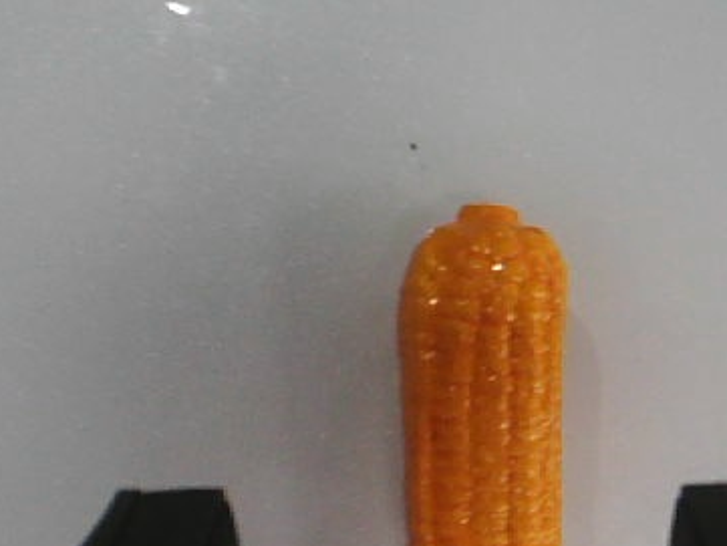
[request] How far apart, point to point, are the spot at pixel [554, 127] and the spot at pixel [27, 91] (inches)? Digits only.
[reply] 6.5
[request] How far is it from the spot at pixel [111, 450] over to the spot at pixel [260, 150] (inches)? Digits only.
[reply] 4.0
[request] What is the distance between the camera and the spot at pixel [260, 150] (inches)? Digits only.
[reply] 12.3
[request] How much distance separates the camera from the spot at pixel [111, 450] (inches)? Digits only.
[reply] 11.9
[request] The spot at pixel [288, 119] to the spot at pixel [69, 526], how far (inches)? Digits only.
[reply] 5.5
